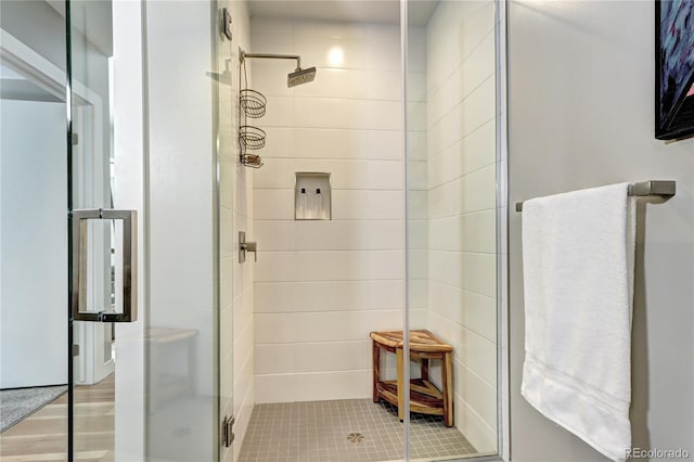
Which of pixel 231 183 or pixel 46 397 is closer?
pixel 231 183

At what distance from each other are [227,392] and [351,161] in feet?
5.19

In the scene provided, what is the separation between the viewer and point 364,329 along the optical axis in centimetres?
234

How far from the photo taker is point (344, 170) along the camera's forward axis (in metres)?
2.35

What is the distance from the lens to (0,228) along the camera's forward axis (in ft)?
7.63

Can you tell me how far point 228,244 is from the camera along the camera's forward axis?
141 centimetres

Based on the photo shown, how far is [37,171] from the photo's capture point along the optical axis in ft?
7.77

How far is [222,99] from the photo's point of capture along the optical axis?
4.43ft

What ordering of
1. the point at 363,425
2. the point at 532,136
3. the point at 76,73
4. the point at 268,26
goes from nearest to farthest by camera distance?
the point at 76,73 < the point at 532,136 < the point at 363,425 < the point at 268,26

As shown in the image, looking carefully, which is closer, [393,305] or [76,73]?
[76,73]

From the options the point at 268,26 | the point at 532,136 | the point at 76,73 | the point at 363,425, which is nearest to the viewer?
the point at 76,73

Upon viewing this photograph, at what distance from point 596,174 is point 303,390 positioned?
79.6 inches

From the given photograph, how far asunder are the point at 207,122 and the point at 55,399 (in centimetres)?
209

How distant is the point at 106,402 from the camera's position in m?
0.90

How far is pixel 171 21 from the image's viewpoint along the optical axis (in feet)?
3.47

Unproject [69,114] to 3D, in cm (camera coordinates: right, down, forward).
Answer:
(-64, -27, 79)

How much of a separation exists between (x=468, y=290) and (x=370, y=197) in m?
1.05

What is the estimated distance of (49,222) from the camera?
2383 mm

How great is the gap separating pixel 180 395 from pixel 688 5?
1621 mm

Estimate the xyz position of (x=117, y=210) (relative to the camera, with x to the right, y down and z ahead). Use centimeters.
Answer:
(-56, -5, 83)

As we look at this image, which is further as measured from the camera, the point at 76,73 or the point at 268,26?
the point at 268,26

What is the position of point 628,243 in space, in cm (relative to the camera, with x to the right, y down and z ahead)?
(67, 3, 81)

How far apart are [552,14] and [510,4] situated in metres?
0.31
